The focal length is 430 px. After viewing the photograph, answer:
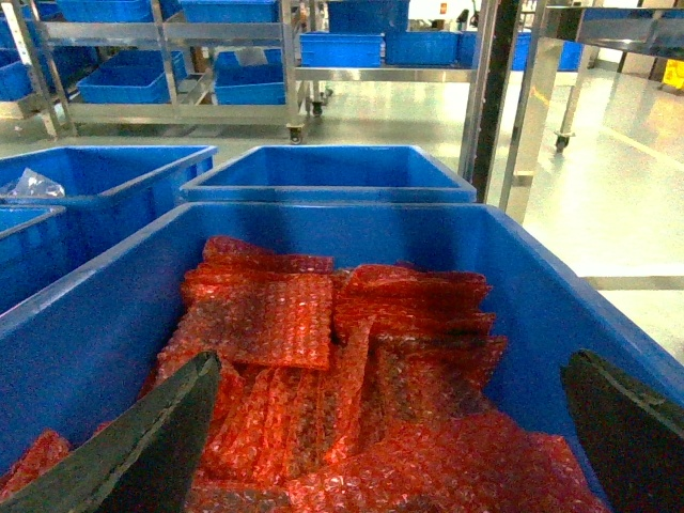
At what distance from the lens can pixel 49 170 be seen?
869 mm

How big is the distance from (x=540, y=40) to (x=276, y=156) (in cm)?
52.7

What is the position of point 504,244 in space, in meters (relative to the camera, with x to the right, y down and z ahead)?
(0.143, -0.019, 0.395)

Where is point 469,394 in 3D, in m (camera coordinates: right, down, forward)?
(0.099, 0.107, 0.353)

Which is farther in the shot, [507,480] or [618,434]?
[507,480]

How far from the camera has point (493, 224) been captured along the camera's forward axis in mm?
434

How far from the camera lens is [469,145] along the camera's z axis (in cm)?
74.5

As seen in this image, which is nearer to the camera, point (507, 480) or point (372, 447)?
point (507, 480)

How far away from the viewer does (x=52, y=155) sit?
2.872 ft

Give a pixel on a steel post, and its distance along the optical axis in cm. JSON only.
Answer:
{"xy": [486, 95], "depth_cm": 69.2}

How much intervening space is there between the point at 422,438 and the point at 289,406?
9.5cm

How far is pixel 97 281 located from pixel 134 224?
316 mm

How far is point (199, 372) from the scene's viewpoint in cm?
8.8

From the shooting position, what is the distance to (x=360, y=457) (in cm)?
23.6

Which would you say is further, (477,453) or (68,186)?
(68,186)

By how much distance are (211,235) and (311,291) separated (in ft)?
0.52

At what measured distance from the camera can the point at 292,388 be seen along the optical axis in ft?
1.01

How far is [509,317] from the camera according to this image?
36.6cm
